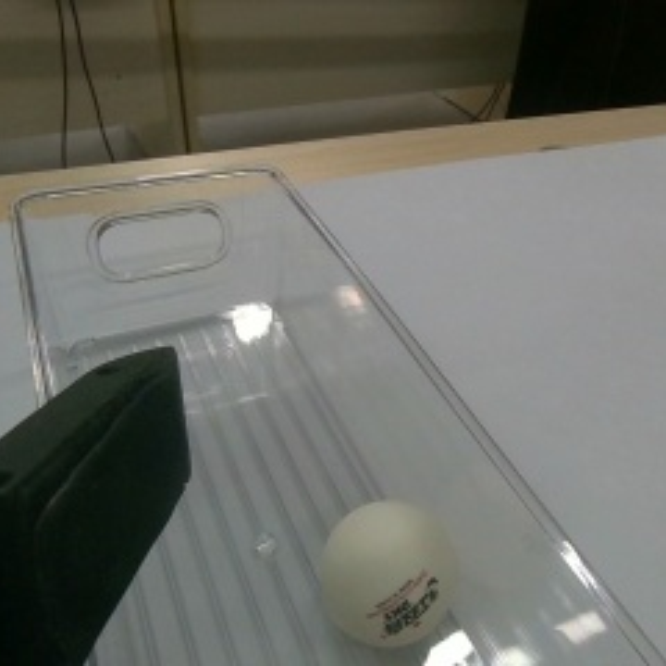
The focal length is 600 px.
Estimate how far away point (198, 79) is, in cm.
140.6
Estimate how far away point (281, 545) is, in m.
0.21
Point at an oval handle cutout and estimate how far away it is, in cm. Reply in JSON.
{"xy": [159, 240], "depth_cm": 25.1}
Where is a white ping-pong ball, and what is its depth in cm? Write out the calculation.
Location: (389, 573)
Opposite edges: (323, 589), (453, 559)
Size in pixels = √((453 - 323)² + (589 - 559)²) = 133 px
Real size ≈ 3.8 cm
Depth = focal length · real size / size in pixels = 600 · 3.8 / 133 = 17.1 cm
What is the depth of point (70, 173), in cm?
41.2
